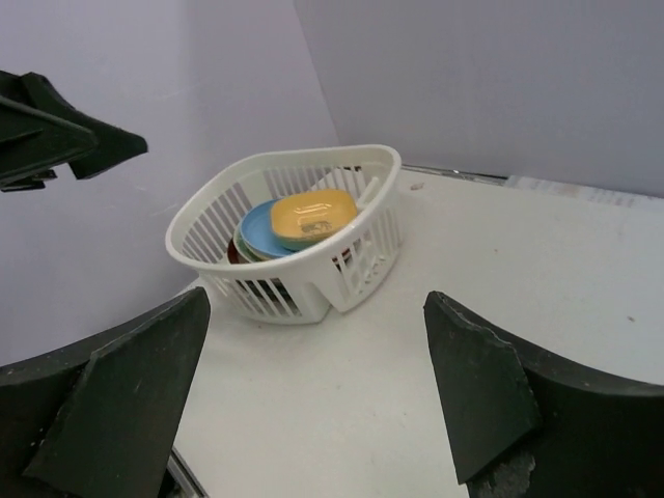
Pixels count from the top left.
Operator: Let me know the depth of pixel x=639, y=323. Give it in cm.
Robot: Pixel x=639, y=323 sits about 48.3 cm away.
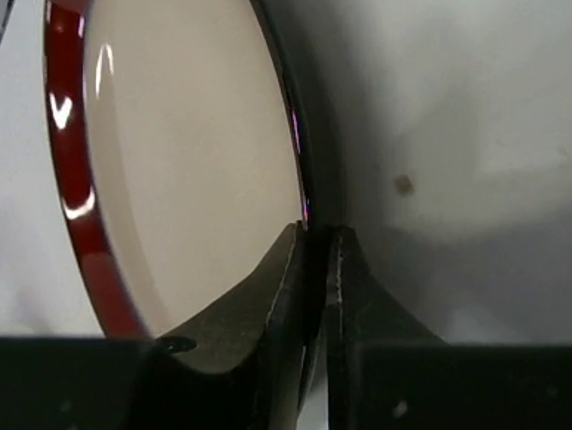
Operator: Let me know the depth of pixel x=281, y=21. Give it in cm.
Robot: Pixel x=281, y=21 sits about 17.3 cm away.
